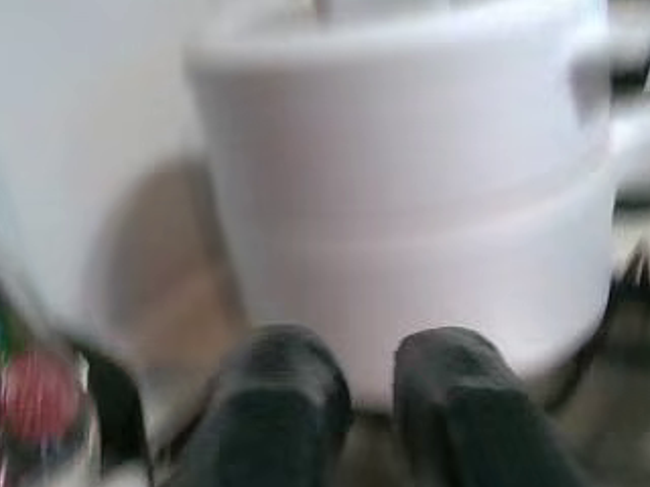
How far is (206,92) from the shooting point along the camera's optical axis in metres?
0.348

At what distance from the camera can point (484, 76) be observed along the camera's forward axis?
30.5cm

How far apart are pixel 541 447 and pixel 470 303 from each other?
0.275 meters

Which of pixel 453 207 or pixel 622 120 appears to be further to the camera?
pixel 622 120

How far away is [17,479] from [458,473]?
26.2 centimetres

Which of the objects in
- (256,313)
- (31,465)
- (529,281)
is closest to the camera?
(31,465)

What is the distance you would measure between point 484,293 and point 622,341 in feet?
0.545

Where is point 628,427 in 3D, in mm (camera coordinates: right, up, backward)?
(149, -91, -406)

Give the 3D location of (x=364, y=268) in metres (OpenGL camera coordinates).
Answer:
(0.016, -0.011, -0.340)

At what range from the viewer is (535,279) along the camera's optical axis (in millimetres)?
344

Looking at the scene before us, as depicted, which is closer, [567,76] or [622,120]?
[567,76]

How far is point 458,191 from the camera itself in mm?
321

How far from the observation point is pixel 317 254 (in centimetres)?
34.6

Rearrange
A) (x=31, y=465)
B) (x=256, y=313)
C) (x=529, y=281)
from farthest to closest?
(x=256, y=313)
(x=529, y=281)
(x=31, y=465)

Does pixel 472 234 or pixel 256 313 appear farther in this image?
pixel 256 313

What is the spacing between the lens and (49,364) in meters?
0.319

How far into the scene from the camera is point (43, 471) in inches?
11.56

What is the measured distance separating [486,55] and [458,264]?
8.3cm

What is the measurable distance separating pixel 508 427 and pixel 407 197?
254 mm

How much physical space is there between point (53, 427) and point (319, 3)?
0.702 feet

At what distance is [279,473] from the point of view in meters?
0.065

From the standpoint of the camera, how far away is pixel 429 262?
0.333 m

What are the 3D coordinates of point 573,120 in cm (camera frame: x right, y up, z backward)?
(9.7, 4.7, -32.6)
